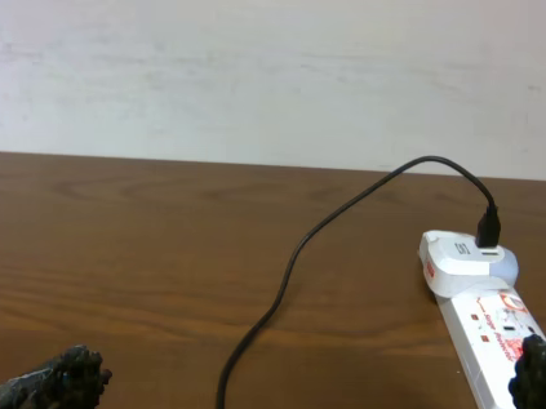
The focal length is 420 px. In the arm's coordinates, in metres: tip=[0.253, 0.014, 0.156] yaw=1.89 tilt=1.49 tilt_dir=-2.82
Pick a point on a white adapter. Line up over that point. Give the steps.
White adapter: at (471, 272)
Going straight down, the gripper lands: below the image
Gap right in the image ~ 0.138 m
Gap up in the image ~ 0.209 m
Image right, in the arm's axes = (cos(yaw), sin(yaw)) = (cos(1.89), sin(1.89)) = (-0.314, 0.949)
Image up, in the arm's axes = (-sin(yaw), cos(yaw)) = (-0.949, -0.314)
Move = gap right * image right + gap up * image up = 0.138 * (-0.314, 0.949) + 0.209 * (-0.949, -0.314) = (-0.242, 0.065) m
Goal = tip + move = (0.253, 0.014) + (-0.242, 0.065) = (0.011, 0.079) m
Length of the move = sqrt((-0.242)**2 + 0.065**2) = 0.251 m
Lined up already (within 0.02 m)? 0.251 >= 0.02, so no
